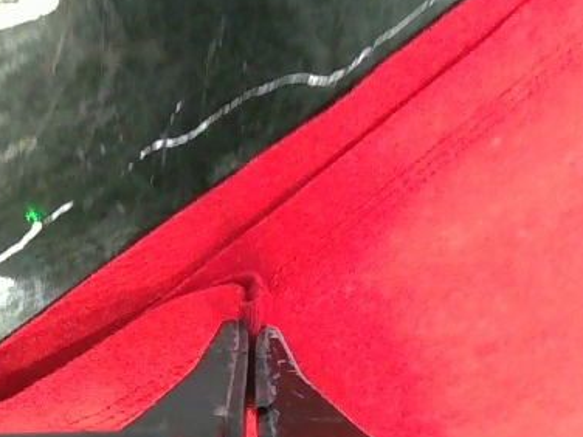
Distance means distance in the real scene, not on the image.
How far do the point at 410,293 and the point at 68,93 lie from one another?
0.386 feet

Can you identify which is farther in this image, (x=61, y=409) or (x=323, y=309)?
(x=323, y=309)

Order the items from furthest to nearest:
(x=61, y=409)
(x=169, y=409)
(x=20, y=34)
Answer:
1. (x=61, y=409)
2. (x=20, y=34)
3. (x=169, y=409)

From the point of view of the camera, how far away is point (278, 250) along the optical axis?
17.5 centimetres

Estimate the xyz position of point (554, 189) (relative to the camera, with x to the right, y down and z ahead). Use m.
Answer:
(0.084, -0.009, 0.200)

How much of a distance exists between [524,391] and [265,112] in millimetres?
144

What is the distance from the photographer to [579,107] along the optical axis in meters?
0.193

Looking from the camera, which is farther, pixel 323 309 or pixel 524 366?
pixel 524 366

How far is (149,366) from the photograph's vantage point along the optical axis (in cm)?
16.8

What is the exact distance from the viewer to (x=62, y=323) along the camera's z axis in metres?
0.164

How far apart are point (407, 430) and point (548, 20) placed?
140mm

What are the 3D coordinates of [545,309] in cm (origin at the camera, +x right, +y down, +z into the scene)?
(8.9, 3.2, 21.5)

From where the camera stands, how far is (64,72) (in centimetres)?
14.8

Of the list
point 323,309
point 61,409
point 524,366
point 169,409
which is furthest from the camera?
point 524,366

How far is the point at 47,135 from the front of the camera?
15.1cm

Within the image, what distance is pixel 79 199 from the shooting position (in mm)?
158

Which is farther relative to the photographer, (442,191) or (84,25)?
(442,191)

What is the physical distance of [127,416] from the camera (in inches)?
6.70

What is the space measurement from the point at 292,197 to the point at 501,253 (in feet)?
0.251

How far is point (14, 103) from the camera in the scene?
0.147 m

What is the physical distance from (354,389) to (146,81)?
119 millimetres

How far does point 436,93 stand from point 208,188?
2.74 inches

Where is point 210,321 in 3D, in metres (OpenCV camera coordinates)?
(-0.023, 0.029, 0.169)
